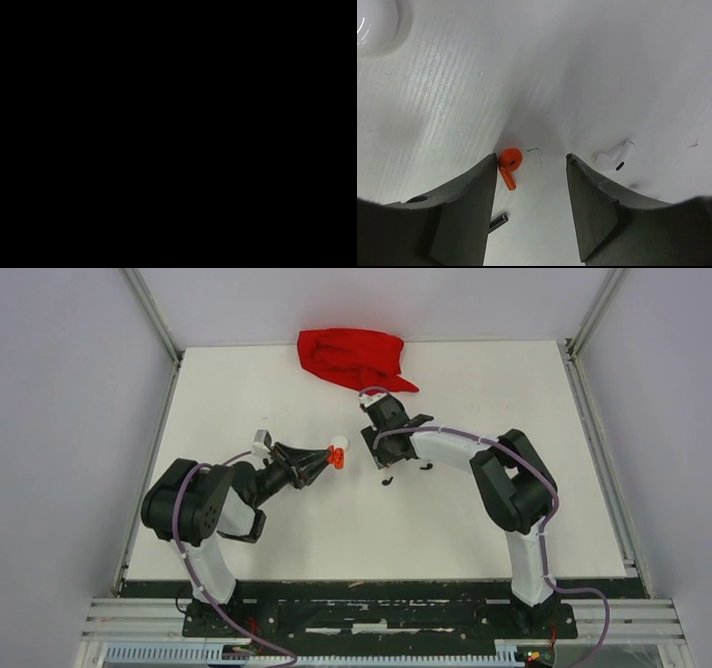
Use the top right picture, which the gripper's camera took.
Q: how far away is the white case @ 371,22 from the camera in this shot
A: About 4.1 inches from the camera.
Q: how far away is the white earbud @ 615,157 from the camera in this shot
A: About 6.1 inches from the camera.
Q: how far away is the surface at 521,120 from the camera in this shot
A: About 5.7 inches from the camera.
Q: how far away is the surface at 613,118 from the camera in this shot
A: About 6.0 inches from the camera.
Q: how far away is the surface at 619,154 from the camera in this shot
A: About 6.1 inches from the camera.
